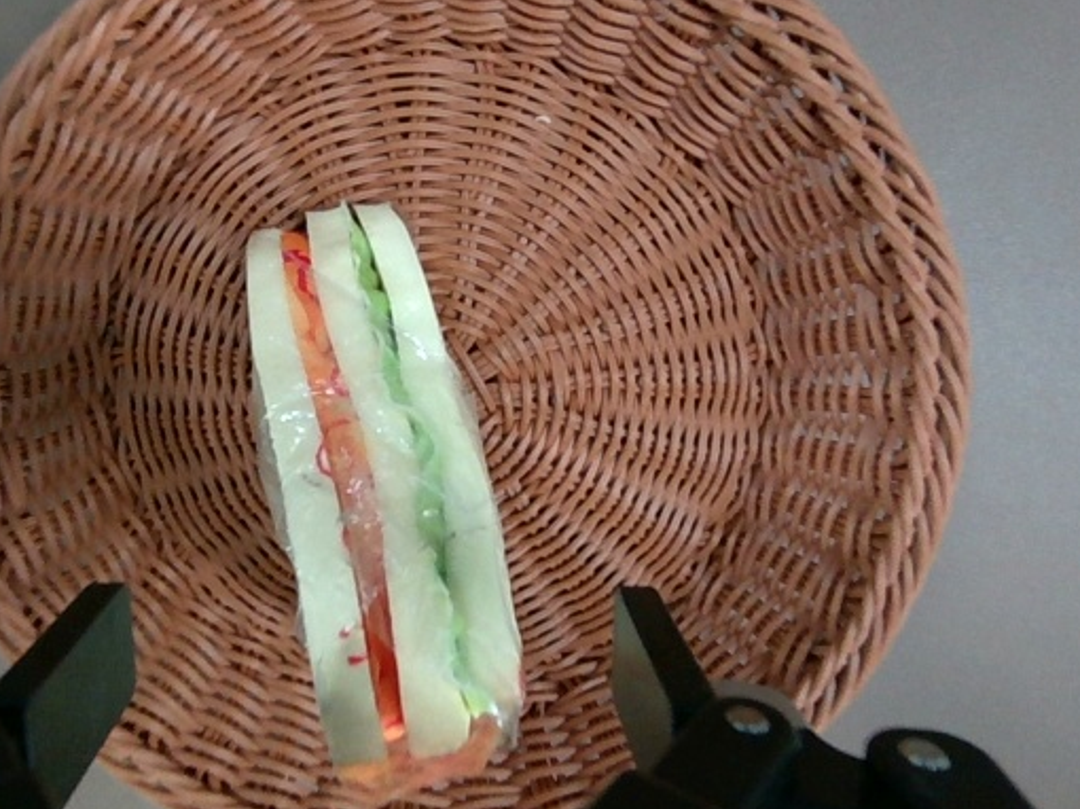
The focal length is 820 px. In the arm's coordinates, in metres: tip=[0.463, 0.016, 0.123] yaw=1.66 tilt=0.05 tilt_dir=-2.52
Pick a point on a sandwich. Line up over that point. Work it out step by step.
Sandwich: pixel (371, 454)
Spot straight below the gripper: (385, 568)
Error right in the image ≈ -0.005 m
Error up in the image ≈ 0.020 m
Image right, in the arm's axes = (cos(yaw), sin(yaw)) = (cos(1.66), sin(1.66)) = (-0.089, 0.996)
Image up, in the arm's axes = (-sin(yaw), cos(yaw)) = (-0.996, -0.089)
Move = error right × image right + error up × image up = -0.005 × (-0.089, 0.996) + 0.020 × (-0.996, -0.089) = (-0.019, -0.007) m
New position = tip + move = (0.463, 0.016) + (-0.019, -0.007) = (0.444, 0.009) m
Distance to move = √((-0.019)² + (-0.007)²) = 0.02025 m
Lined up before moving (within 0.02 m)? 0.02025 ≥ 0.02, so no
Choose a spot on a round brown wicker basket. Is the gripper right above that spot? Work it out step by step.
Round brown wicker basket: pixel (668, 242)
Spot straight below the gripper: (385, 568)
Error right in the image ≈ 0.082 m
Error up in the image ≈ 0.069 m
Image right, in the arm's axes = (cos(yaw), sin(yaw)) = (cos(1.66), sin(1.66)) = (-0.089, 0.996)
Image up, in the arm's axes = (-sin(yaw), cos(yaw)) = (-0.996, -0.089)
Move = error right × image right + error up × image up = 0.082 × (-0.089, 0.996) + 0.069 × (-0.996, -0.089) = (-0.076, 0.076) m
New position = tip + move = (0.463, 0.016) + (-0.076, 0.076) = (0.387, 0.092) m
Distance to move = √((-0.076)² + 0.076²) = 0.107 m
Lined up (within 0.02 m)? 0.107 ≥ 0.02, so no
